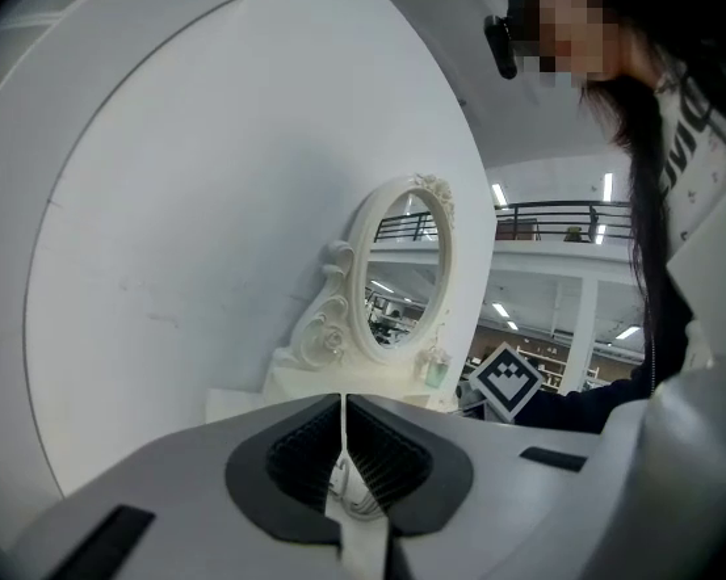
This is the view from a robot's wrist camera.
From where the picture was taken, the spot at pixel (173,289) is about 302 millimeters away.
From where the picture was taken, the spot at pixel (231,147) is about 331 millimeters away.
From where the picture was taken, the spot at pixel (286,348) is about 434 millimeters away.
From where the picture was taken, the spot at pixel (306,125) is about 424 millimeters away.
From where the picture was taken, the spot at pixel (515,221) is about 2902 millimeters away.
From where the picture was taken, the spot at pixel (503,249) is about 2778 millimeters away.
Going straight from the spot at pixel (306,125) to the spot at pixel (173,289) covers 508 millimeters.
